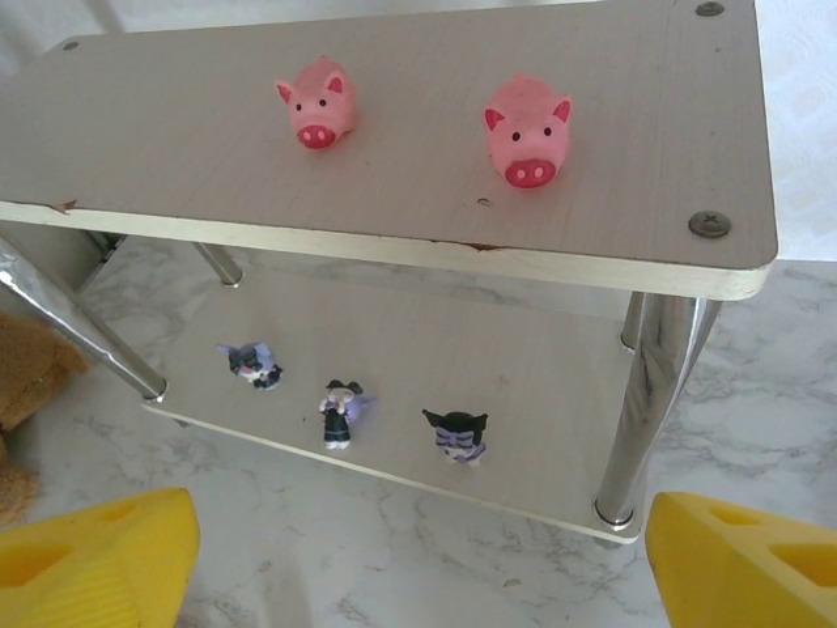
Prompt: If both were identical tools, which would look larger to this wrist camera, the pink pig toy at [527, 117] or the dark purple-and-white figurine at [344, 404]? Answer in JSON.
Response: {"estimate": "the pink pig toy"}

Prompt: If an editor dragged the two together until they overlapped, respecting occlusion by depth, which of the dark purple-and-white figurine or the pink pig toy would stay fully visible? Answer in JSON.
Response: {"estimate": "the pink pig toy"}

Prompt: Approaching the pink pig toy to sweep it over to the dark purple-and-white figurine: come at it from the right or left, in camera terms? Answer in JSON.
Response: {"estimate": "right"}

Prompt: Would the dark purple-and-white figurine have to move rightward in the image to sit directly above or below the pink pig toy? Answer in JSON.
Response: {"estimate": "yes"}

